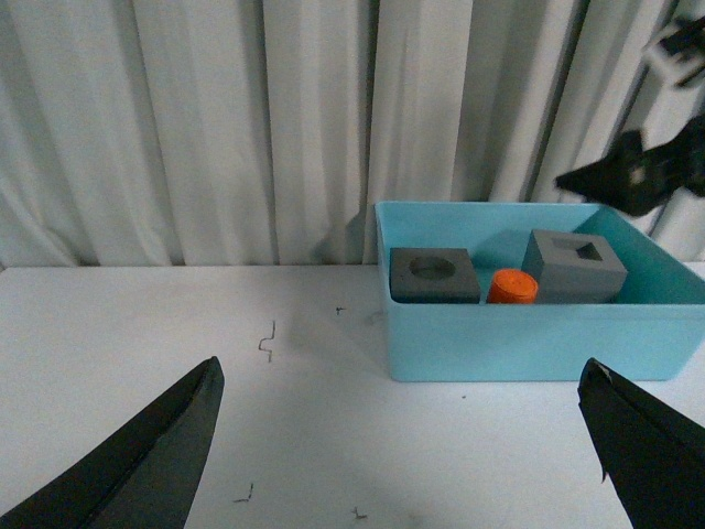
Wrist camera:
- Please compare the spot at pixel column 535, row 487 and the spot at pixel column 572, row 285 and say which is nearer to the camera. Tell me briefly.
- Going with the spot at pixel column 535, row 487.
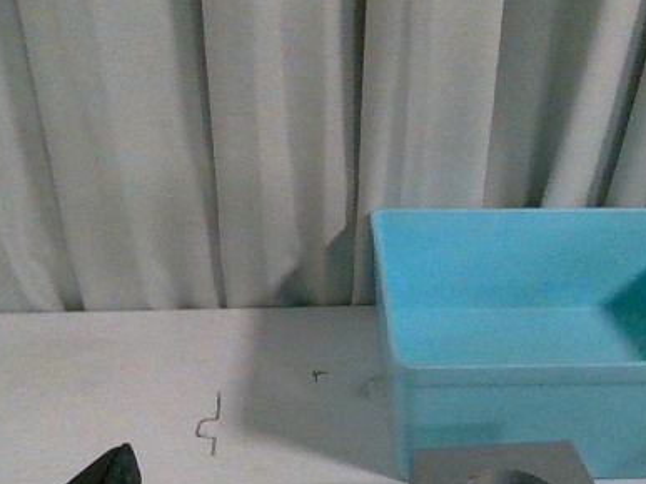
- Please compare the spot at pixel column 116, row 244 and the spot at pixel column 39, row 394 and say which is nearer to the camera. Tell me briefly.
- Going with the spot at pixel column 39, row 394.
